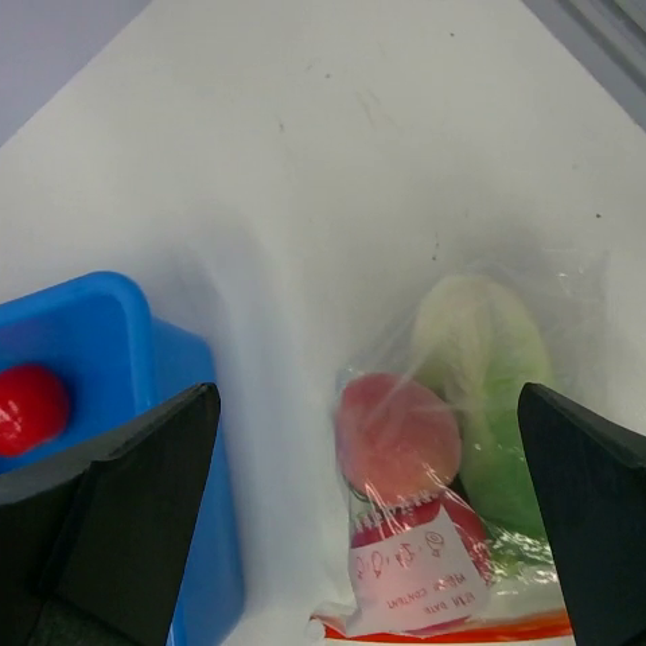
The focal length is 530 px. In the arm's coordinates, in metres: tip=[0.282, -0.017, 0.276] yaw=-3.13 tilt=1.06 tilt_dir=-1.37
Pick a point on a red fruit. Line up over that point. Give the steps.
Red fruit: at (19, 409)
Going straight down, the gripper lands at: (460, 405)
Gap right in the picture ≈ -0.382 m
Gap up in the picture ≈ -0.001 m
Picture right, in the arm's axes = (cos(yaw), sin(yaw)) = (cos(-3.13), sin(-3.13)) = (-1.000, -0.012)
Picture up, in the arm's axes = (-sin(yaw), cos(yaw)) = (0.012, -1.000)
Move = gap right · picture right + gap up · picture up = -0.382 · (-1.000, -0.012) + (-0.001) · (0.012, -1.000) = (0.382, 0.006) m
Target = tip + move = (0.282, -0.017) + (0.382, 0.006) = (0.664, -0.011) m
Length of the move = √(0.382² + 0.006²) = 0.382 m
Lined up to begin with (within 0.02 m)? 0.382 ≥ 0.02, so no
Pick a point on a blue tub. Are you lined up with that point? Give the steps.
Blue tub: at (78, 342)
Going straight down, the gripper lands at: (460, 405)
Gap right in the picture ≈ -0.331 m
Gap up in the picture ≈ 0.056 m
Picture right, in the arm's axes = (cos(yaw), sin(yaw)) = (cos(-3.13), sin(-3.13)) = (-1.000, -0.012)
Picture up, in the arm's axes = (-sin(yaw), cos(yaw)) = (0.012, -1.000)
Move = gap right · picture right + gap up · picture up = -0.331 · (-1.000, -0.012) + 0.056 · (0.012, -1.000) = (0.332, -0.052) m
Target = tip + move = (0.282, -0.017) + (0.332, -0.052) = (0.614, -0.069) m
Length of the move = √(0.332² + (-0.052)²) = 0.336 m
Lined up (within 0.02 m)? 0.336 ≥ 0.02, so no
